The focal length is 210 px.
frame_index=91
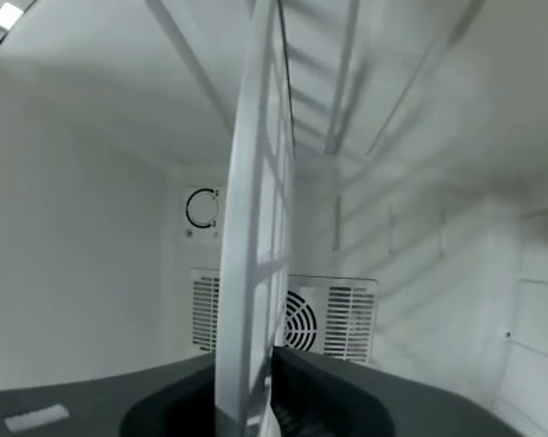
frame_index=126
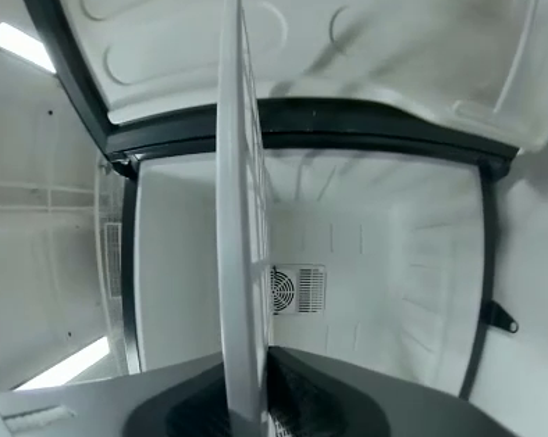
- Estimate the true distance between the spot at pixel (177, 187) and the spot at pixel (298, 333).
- The distance is about 35.2 cm.
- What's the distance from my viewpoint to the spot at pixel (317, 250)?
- I'd say 40.6 cm.
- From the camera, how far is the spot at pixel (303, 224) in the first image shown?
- Somewhere near 21.8 cm.
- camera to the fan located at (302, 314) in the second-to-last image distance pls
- It's roughly 20.2 cm from the lens.
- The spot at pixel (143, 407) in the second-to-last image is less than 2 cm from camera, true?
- No
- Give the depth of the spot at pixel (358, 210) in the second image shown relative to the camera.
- Its depth is about 40.0 cm.
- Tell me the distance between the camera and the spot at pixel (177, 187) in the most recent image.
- 27.3 cm, roughly.
